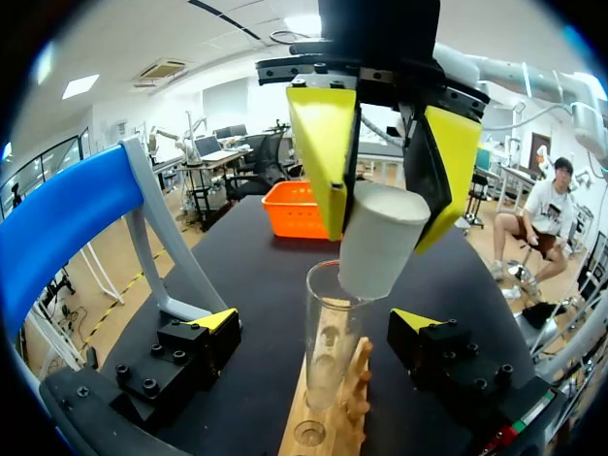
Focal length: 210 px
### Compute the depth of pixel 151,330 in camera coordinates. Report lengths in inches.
9.4 in

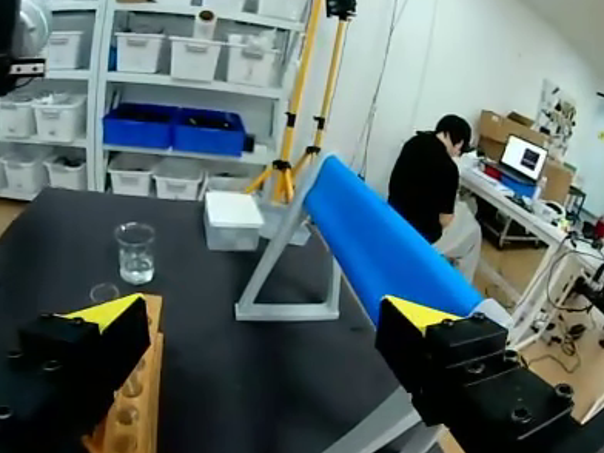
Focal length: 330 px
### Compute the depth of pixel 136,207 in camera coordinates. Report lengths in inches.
26.8 in

